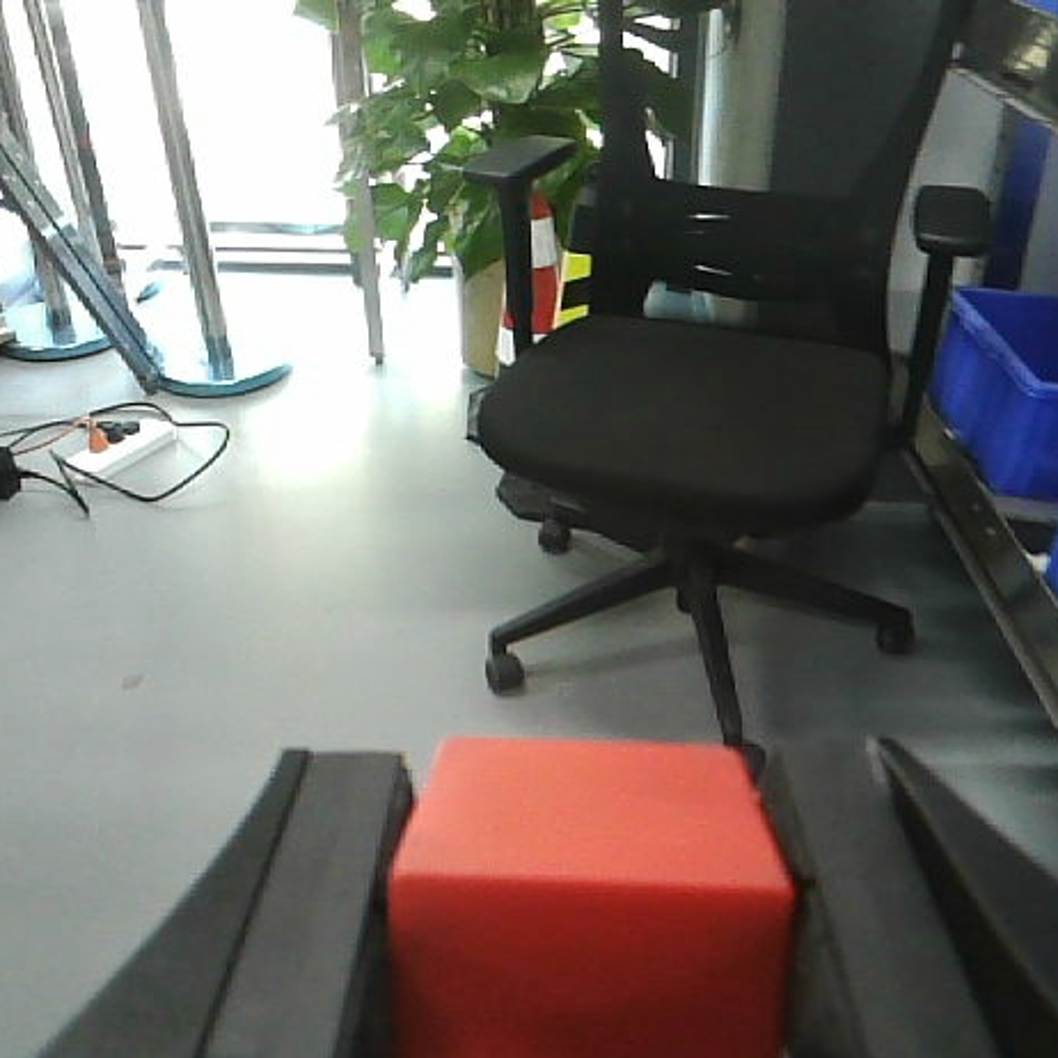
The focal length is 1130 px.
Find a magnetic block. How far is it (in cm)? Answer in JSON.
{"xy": [591, 898], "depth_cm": 8.7}
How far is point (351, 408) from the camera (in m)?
2.361
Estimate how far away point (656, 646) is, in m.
1.678
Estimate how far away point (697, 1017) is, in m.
0.091
